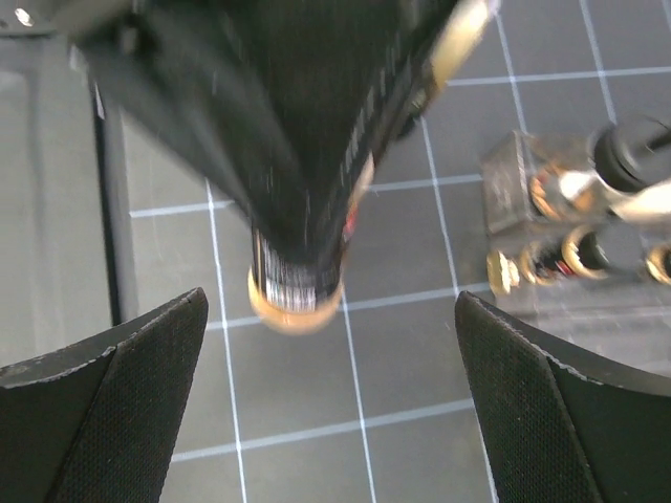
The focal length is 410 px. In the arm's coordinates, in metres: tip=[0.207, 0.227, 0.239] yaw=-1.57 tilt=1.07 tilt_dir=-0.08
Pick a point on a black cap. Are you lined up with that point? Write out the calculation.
Black cap: pixel (625, 161)
Where the gripper would land if lowered vertically: (327, 301)
Offset right in the image: about 0.240 m
Offset up in the image: about 0.117 m
Image right, in the arm's axes = (cos(yaw), sin(yaw)) = (cos(-1.57), sin(-1.57)) = (0.001, -1.000)
Image up, in the arm's axes = (-sin(yaw), cos(yaw)) = (1.000, 0.001)
Move = offset right * image right + offset up * image up = 0.240 * (0.001, -1.000) + 0.117 * (1.000, 0.001) = (0.117, -0.240) m
Goal = tip + move = (0.207, 0.227) + (0.117, -0.240) = (0.324, -0.013) m
Length of the move = sqrt(0.117^2 + (-0.240)^2) = 0.267 m
Lined up (within 0.02 m)? 0.267 >= 0.02, so no
